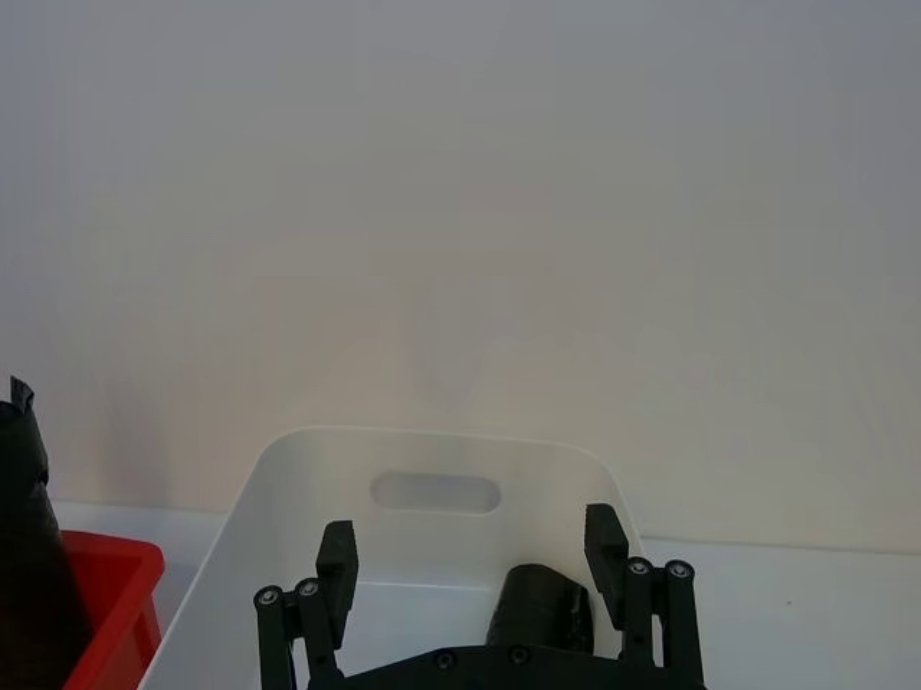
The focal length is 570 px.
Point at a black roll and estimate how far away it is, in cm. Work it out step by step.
Pixel: (540, 608)
Edges: (498, 603), (590, 611)
Size in the image = √((590 - 498)² + (611 - 603)²) = 92 px
Real size ≈ 5.3 cm
Depth = focal length · real size / size in the image = 570 · 5.3 / 92 = 32.8 cm
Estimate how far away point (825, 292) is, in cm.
33.1
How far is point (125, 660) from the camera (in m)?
0.273
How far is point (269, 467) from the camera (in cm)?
31.0
